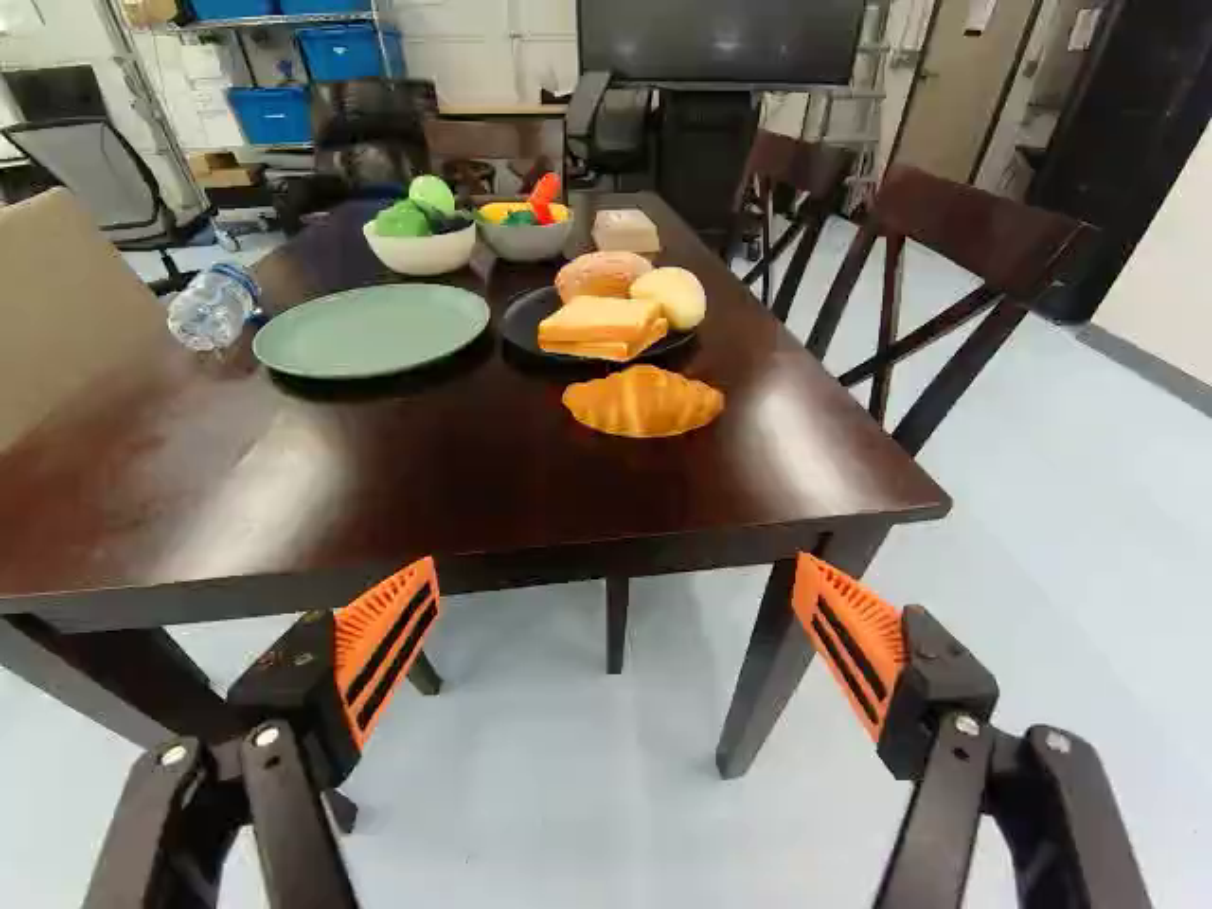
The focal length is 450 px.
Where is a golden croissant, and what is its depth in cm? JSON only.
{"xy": [641, 402], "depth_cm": 38.3}
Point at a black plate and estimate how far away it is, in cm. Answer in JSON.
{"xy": [533, 307], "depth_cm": 59.9}
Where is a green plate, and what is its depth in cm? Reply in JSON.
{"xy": [381, 330], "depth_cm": 53.7}
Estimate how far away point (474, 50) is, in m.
2.845
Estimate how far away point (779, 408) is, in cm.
43.8
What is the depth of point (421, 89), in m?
2.371
